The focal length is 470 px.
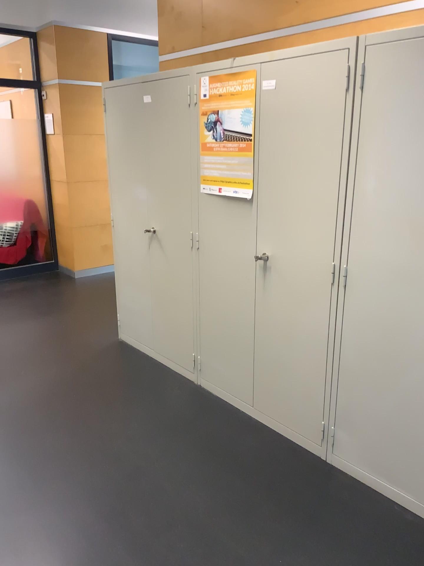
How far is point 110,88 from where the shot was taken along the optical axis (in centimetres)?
316

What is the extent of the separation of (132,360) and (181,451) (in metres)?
1.09

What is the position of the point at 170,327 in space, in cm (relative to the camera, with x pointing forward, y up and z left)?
(319, -34, 28)

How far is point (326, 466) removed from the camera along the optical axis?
2264mm

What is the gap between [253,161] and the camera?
91.1 inches

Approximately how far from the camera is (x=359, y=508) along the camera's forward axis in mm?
2008

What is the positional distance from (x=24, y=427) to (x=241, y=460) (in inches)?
47.8

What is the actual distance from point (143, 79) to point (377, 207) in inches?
69.1

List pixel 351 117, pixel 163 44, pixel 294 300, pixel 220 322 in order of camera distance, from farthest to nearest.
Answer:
pixel 163 44 > pixel 220 322 > pixel 294 300 > pixel 351 117

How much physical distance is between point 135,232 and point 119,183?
0.37m

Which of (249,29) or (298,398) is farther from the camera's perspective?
(249,29)

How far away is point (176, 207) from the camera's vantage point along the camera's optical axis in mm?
2883

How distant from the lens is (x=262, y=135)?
2.24 meters

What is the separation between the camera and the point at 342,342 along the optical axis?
2129mm

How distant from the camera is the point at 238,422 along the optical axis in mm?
2645

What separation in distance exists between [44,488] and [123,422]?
0.59 m

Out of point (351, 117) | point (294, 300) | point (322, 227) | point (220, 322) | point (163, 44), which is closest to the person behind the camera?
point (351, 117)

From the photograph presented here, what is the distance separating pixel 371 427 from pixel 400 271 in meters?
0.73

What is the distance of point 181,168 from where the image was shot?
2.77 meters

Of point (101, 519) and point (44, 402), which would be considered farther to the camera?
point (44, 402)

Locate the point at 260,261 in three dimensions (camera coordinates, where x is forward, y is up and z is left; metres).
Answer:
(2.40, 0.08, -0.25)

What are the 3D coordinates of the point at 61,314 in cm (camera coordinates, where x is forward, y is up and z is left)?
(429, -34, 136)

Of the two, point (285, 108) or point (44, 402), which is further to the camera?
point (44, 402)
